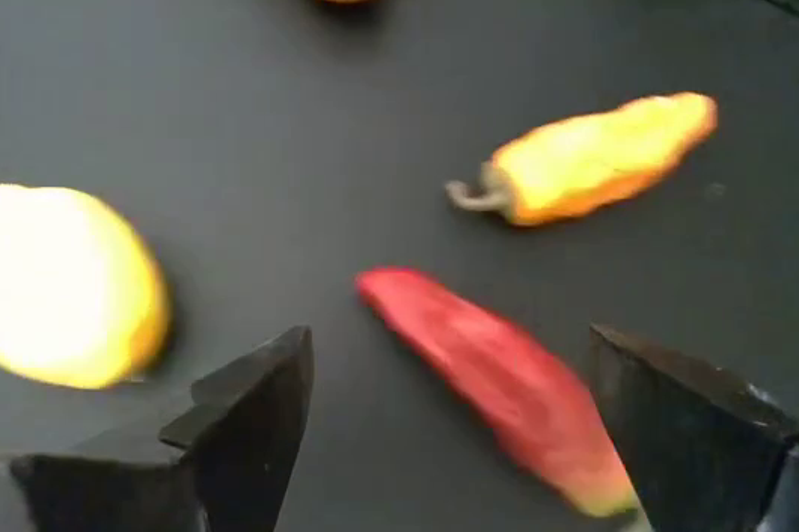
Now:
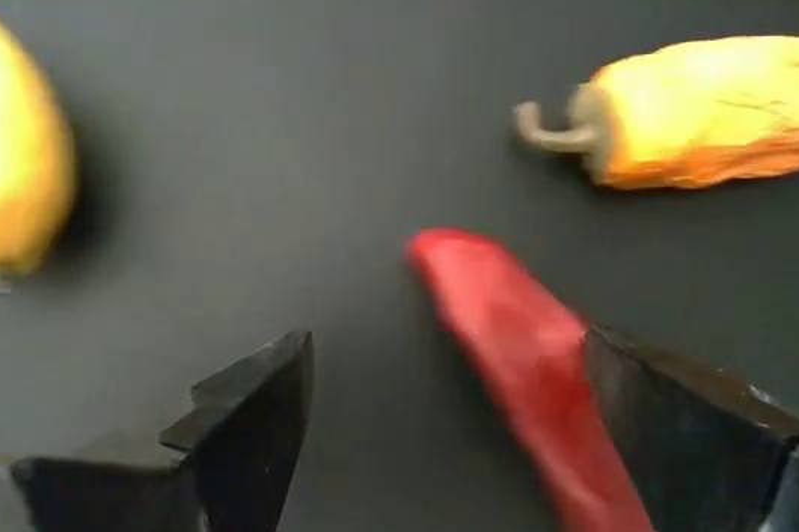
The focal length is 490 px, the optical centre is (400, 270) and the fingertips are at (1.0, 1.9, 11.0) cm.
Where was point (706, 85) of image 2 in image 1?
[562, 152]
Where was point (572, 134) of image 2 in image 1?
[488, 198]
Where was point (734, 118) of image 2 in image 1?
[585, 169]
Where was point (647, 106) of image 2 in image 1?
[529, 172]
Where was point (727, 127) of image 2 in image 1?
[582, 176]
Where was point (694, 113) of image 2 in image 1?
[560, 169]
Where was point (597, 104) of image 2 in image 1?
[500, 175]
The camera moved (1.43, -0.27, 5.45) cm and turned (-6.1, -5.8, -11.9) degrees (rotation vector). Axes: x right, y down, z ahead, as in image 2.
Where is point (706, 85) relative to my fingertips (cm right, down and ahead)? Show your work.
Match in image 1: (562, 152)
Lens distortion: small
Corrected for the turn = (562, 152) rotated by (6.1, 5.8, 11.9) degrees = (653, 134)
Shift in x = 653 - 706 = -53 px
Pixels from centre = 653 - 400 = 253 px
Depth = (focal length * move right - pixels from centre * move ahead) / shift = (490 * 1.43 - 253 * 5.45) / (-53) = (700.7 - 1378.85) / (-53) = -678.15 / (-53) = 12.8 cm
Right of the camera = (x - centre x) * depth / focal length = (706 - 400) * 12.8 / 490 = 8.0 cm
Down from the camera = (y - centre y) * depth / focal length = (85 - 270) * 12.8 / 490 = -4.8 cm
From the fingertips = (right, down, depth) - fingertips = (8.0, -4.8, 12.8) - (1.0, 1.9, 11.0) = (7.0, -6.7, 1.8) cm
Would the fingertips close on that exact spot? no
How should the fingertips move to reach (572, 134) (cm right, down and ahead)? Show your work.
Match in image 1: (488, 198)
Lens distortion: small
Corrected for the turn = (488, 198) rotated by (6.1, 5.8, 11.9) degrees = (562, 168)
Shift in y = 168 - 134 = 34 px
Pixels from centre = 168 - 270 = -102 px
Depth = (focal length * move down - pixels from centre * move ahead) / shift = (490 * (-0.27) - (-102) * 5.45) / 34 = (-132.3 - (-555.9)) / 34 = 423.6 / 34 = 12.5 cm
Right of the camera = (x - centre x) * depth / focal length = (572 - 400) * 12.5 / 490 = 4.4 cm
Down from the camera = (y - centre y) * depth / focal length = (134 - 270) * 12.5 / 490 = -3.5 cm
From the fingertips = (right, down, depth) - fingertips = (4.4, -3.5, 12.5) - (1.0, 1.9, 11.0) = (3.4, -5.4, 1.5) cm
Would the fingertips close on that exact spot? no
